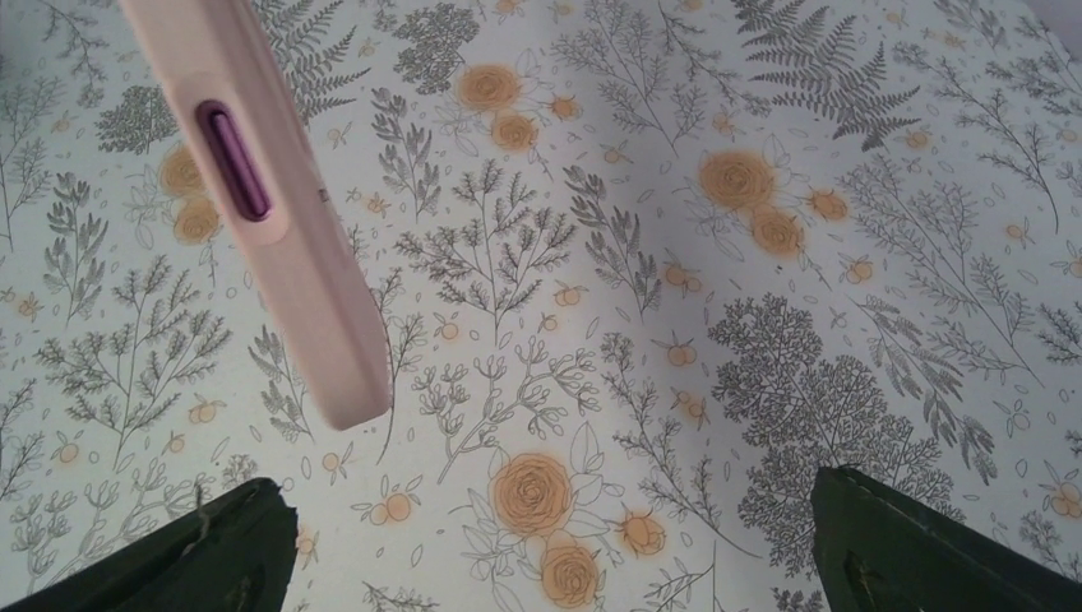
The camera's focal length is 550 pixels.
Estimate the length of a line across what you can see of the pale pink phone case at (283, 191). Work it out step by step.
Real span ≈ 1.9 cm
Endpoints: (224, 220), (319, 175)
Span in pixels = √((319 − 224)² + (220 − 175)²) = 105 px
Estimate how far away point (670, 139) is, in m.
0.35
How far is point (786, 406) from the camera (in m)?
0.28
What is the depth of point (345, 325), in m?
0.10
